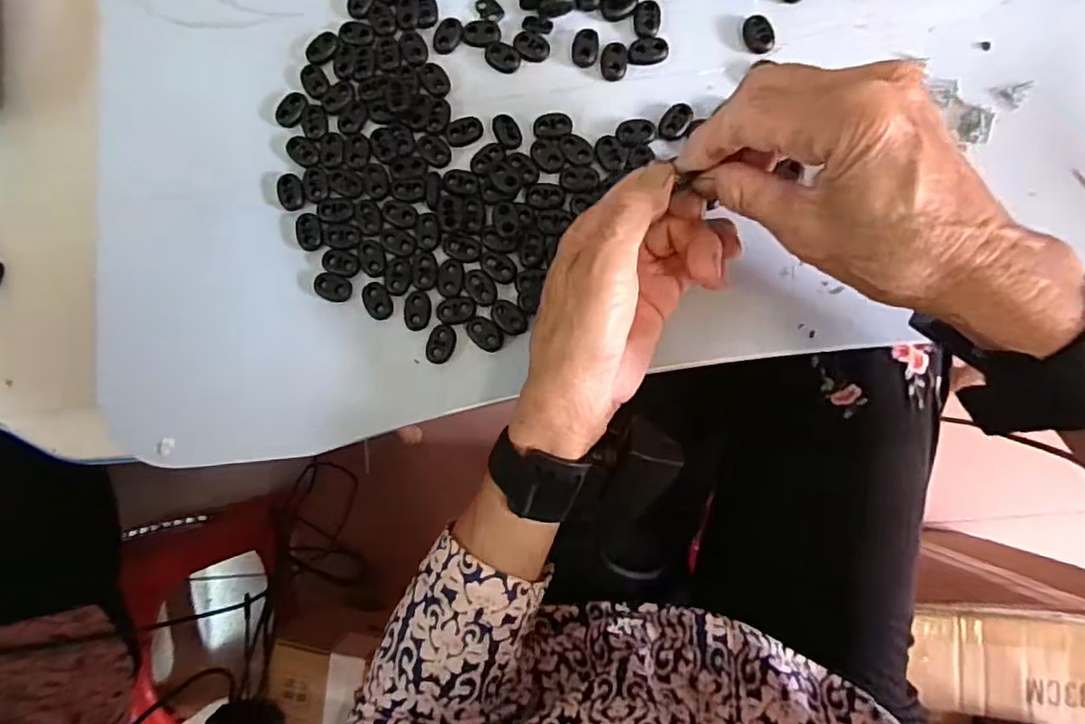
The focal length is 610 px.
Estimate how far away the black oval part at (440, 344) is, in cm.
33.6
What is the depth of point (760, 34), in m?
0.334
